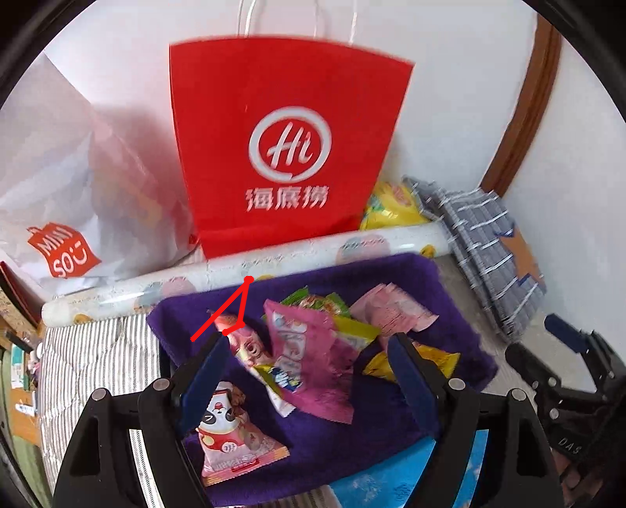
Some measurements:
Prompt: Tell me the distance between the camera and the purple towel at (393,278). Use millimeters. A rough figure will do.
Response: 304 millimetres

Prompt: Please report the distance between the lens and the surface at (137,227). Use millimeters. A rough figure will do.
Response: 213 millimetres

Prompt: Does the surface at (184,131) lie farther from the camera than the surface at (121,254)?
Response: No

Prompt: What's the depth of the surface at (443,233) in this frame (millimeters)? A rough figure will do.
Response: 353 millimetres

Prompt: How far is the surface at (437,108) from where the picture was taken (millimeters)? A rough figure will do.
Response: 314 millimetres

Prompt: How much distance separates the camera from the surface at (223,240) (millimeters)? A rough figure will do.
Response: 289 millimetres

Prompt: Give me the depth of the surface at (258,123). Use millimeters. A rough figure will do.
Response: 189 millimetres

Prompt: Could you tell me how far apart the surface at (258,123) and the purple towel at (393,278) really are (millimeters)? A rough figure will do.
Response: 245 millimetres

